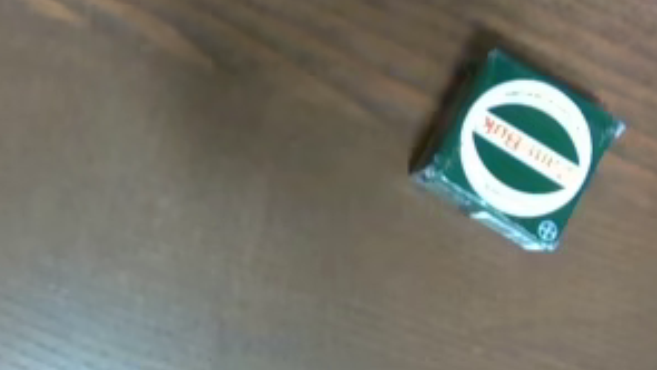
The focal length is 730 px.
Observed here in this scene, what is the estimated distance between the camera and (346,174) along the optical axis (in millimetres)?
327

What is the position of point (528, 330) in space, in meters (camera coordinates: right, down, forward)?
(0.087, 0.065, 0.335)

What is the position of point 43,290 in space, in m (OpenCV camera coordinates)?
(-0.123, 0.046, 0.297)

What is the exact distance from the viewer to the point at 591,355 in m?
0.340

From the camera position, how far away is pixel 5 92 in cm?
30.2

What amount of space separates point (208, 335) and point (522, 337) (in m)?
0.139

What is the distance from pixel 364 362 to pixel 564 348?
0.090 m

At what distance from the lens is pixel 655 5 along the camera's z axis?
36.1 cm

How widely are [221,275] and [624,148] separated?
0.192 metres

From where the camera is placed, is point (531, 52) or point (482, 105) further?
point (531, 52)

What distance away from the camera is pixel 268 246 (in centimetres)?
31.7

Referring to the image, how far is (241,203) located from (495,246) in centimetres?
11.5

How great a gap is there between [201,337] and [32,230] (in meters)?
0.087

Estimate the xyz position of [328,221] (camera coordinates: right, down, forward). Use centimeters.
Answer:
(-0.1, 1.6, 32.3)

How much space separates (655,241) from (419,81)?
0.422 feet

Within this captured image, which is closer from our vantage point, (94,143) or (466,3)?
(94,143)

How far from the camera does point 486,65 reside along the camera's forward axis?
319 millimetres

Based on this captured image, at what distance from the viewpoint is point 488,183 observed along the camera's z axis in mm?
311

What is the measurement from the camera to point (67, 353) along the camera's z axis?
0.297 metres

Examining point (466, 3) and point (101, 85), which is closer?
point (101, 85)

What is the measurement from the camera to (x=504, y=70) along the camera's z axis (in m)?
0.317
